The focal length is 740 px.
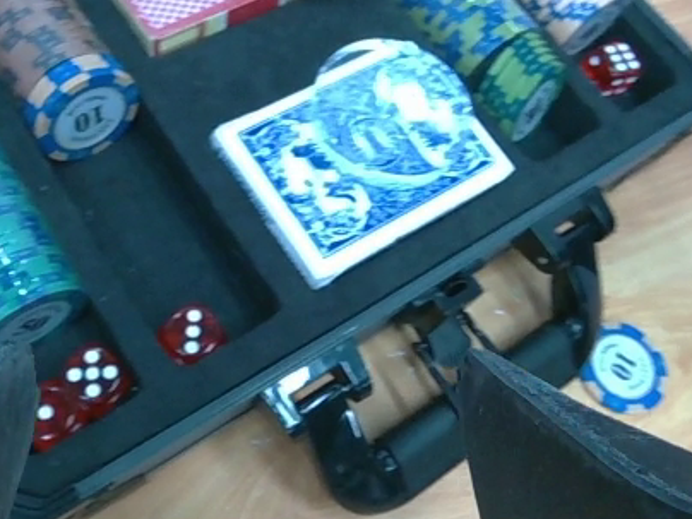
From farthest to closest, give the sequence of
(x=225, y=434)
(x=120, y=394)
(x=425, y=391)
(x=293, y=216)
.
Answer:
(x=425, y=391)
(x=225, y=434)
(x=293, y=216)
(x=120, y=394)

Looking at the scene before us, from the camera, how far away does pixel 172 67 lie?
0.27 metres

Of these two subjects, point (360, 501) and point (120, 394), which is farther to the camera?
point (360, 501)

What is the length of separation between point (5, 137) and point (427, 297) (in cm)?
15.2

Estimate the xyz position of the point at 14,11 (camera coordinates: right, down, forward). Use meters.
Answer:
(-0.114, -0.085, 0.243)

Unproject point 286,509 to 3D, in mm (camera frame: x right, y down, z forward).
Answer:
(-22, 90, 265)

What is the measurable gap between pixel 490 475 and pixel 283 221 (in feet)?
0.43

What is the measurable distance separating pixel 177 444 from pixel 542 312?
0.17 meters

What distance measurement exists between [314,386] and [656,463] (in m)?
0.15

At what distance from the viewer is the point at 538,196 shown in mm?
284

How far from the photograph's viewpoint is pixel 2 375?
4.72 inches

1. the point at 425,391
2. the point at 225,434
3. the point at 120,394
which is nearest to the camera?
the point at 120,394

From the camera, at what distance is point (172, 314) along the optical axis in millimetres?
246

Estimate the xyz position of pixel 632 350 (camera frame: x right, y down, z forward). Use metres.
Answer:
(0.120, 0.039, 0.329)

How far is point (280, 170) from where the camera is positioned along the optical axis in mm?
254

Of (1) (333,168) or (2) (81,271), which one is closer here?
(2) (81,271)

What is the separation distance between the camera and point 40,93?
23.6 cm

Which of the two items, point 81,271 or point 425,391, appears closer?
point 81,271

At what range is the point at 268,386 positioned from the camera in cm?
22.9

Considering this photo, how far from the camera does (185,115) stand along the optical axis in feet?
0.85

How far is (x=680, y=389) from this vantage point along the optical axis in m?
0.33

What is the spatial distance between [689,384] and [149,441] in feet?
0.77

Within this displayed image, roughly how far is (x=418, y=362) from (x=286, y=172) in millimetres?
98
